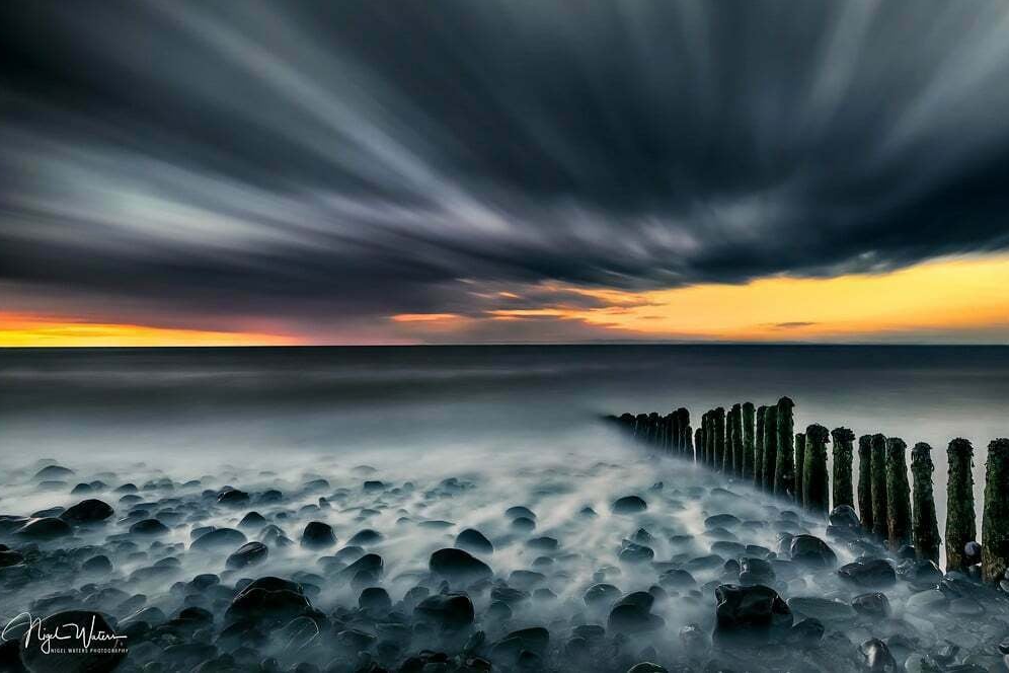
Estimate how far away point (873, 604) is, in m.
4.64
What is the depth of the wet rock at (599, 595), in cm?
508.2
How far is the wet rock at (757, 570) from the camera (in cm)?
547.3
